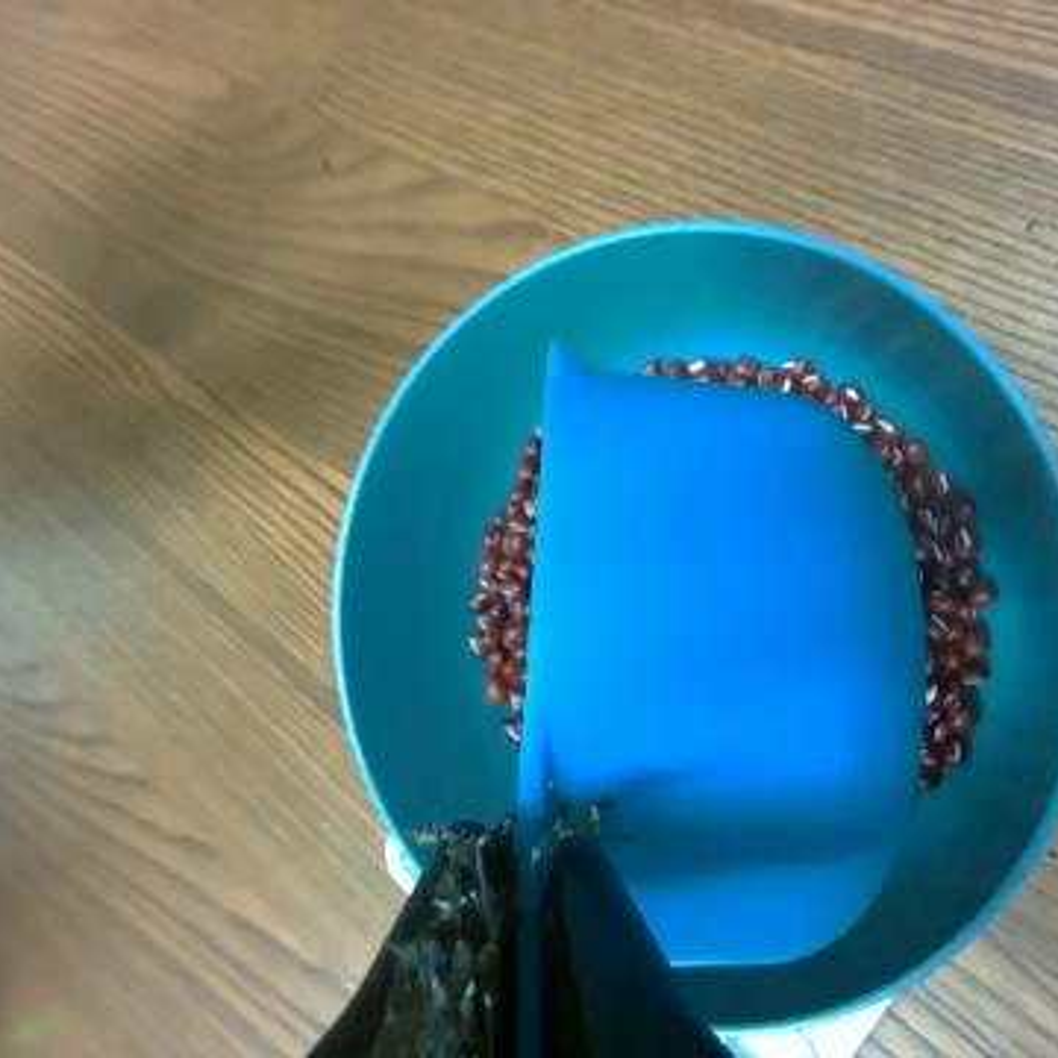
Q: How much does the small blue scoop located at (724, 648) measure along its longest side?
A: about 6.9 centimetres
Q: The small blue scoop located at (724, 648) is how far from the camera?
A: about 10.0 centimetres
